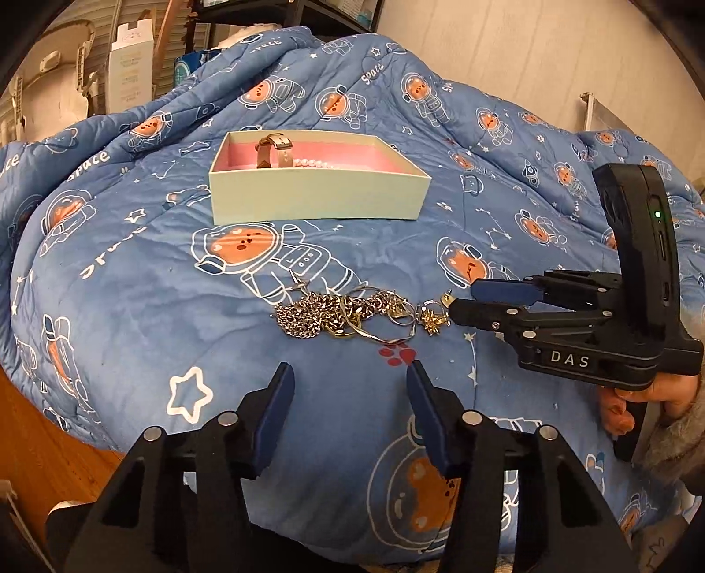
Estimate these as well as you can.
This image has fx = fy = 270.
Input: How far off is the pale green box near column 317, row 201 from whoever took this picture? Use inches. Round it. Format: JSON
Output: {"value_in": 9}
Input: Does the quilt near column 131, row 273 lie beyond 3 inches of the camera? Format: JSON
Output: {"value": true}
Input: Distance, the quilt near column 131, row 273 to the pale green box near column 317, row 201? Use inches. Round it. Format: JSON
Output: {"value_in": 6}
